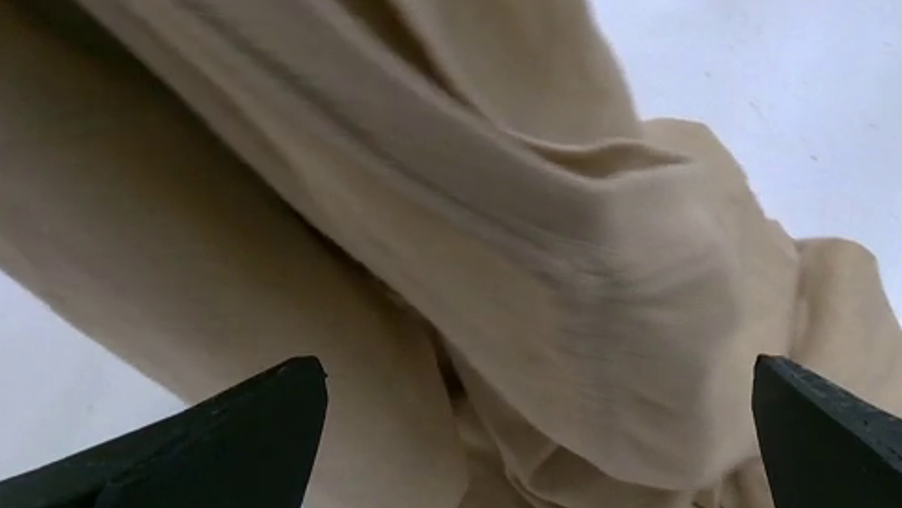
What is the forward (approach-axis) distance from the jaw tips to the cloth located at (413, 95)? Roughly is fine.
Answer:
approx. 2 centimetres
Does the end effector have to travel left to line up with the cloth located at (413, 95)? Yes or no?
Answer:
yes
